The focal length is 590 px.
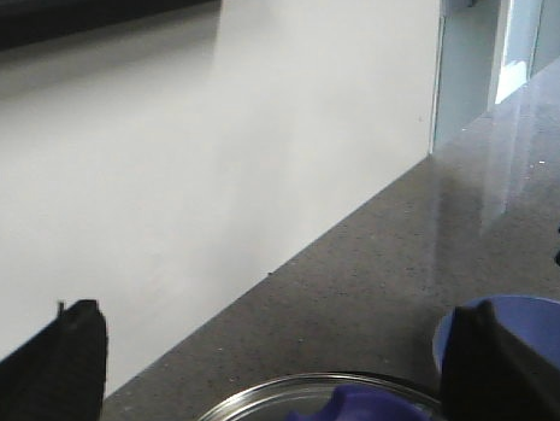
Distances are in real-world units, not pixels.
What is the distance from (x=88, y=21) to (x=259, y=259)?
0.341 meters

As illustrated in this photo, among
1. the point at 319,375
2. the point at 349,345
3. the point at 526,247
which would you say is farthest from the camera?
the point at 526,247

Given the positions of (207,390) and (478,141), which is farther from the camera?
(478,141)

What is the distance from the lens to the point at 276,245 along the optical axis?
614 mm

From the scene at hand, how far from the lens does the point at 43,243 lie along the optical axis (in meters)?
0.393

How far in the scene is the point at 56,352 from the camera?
0.294ft

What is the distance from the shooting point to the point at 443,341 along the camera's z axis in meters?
0.469

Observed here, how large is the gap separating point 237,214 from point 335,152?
0.516 ft

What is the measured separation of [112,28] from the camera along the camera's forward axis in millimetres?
385

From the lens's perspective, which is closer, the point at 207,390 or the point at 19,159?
the point at 19,159

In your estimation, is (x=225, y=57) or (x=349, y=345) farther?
(x=349, y=345)

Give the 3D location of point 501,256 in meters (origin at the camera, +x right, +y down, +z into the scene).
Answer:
(0.235, 0.048, 0.636)

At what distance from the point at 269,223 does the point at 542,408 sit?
0.512m

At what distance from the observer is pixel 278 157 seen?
56.8cm

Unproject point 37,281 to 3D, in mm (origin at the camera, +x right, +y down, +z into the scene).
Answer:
(-160, 47, 399)

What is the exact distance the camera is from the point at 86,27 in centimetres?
29.9

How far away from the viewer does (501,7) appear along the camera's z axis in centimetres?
152.7

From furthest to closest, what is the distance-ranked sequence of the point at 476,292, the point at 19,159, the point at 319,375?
the point at 476,292 > the point at 19,159 > the point at 319,375

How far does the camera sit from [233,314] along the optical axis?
0.566 metres

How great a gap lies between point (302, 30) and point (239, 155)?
0.130 meters

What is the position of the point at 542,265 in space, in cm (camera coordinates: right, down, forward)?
(27.0, 5.7, 62.0)

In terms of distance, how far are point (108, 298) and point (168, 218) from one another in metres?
0.075

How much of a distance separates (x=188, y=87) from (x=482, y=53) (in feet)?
4.424
